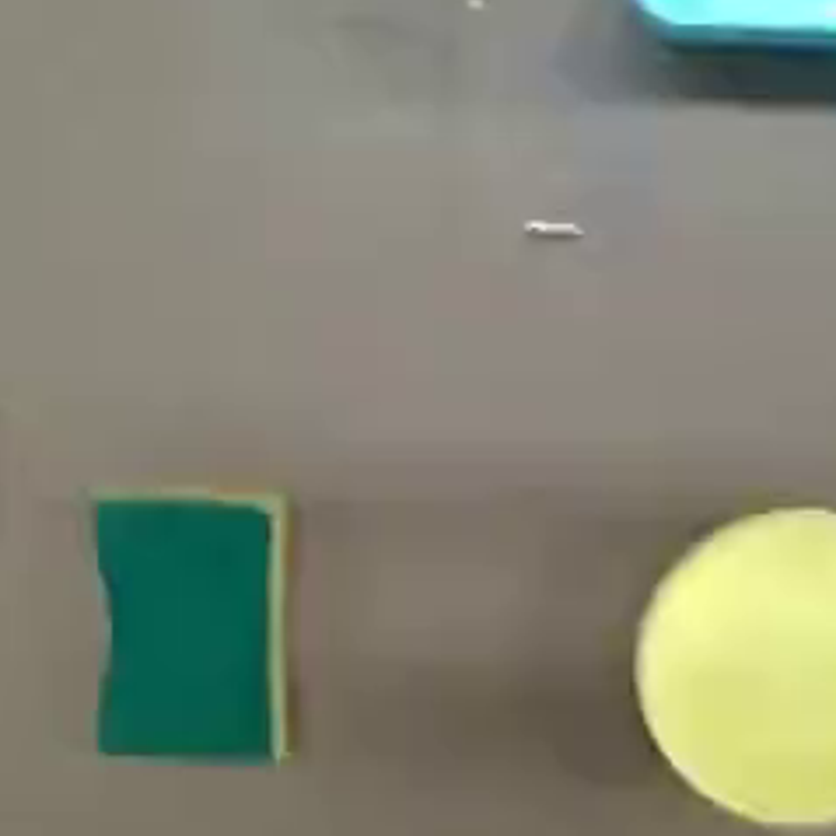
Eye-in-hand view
From this photo, how wide is the green-topped rectangular sponge?
Answer: 66 mm
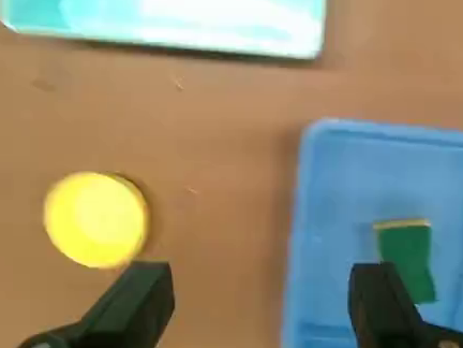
From this photo, how wide is the small round yellow bowl?
Answer: 125 mm
